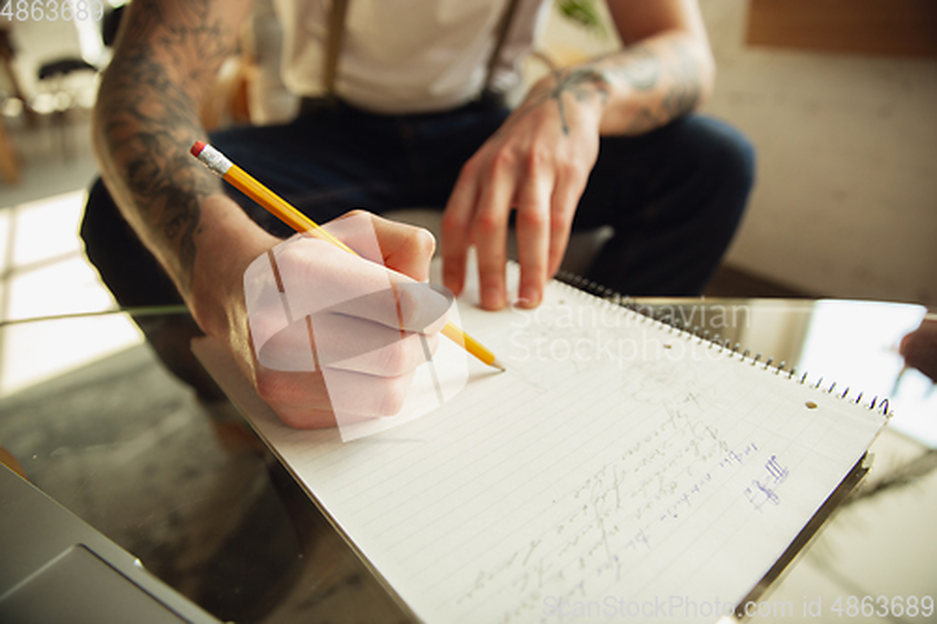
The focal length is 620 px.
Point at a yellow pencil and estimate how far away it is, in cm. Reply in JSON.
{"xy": [312, 227], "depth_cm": 24.6}
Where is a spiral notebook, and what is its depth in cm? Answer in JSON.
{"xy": [581, 469], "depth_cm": 24.0}
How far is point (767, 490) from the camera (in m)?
0.232
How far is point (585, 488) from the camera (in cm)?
23.3
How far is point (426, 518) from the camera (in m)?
0.222
